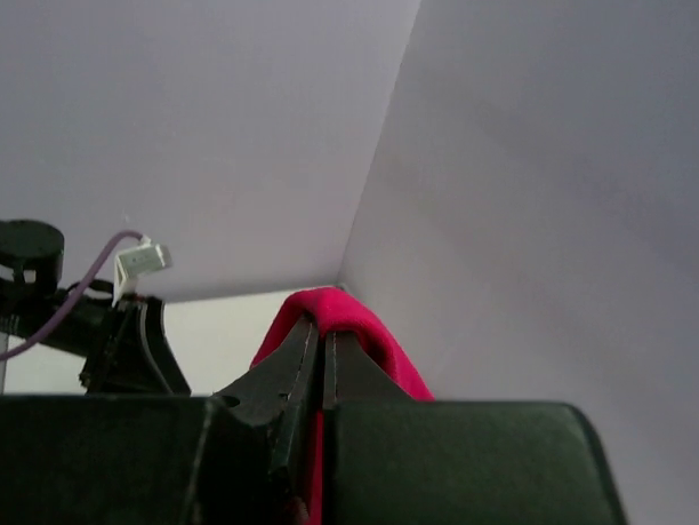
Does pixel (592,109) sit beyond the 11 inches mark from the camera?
Yes
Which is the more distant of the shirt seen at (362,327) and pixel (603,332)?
Pixel (603,332)
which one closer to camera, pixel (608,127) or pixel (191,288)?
Pixel (608,127)
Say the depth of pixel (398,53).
~34 inches
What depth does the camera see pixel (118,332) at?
~17 inches
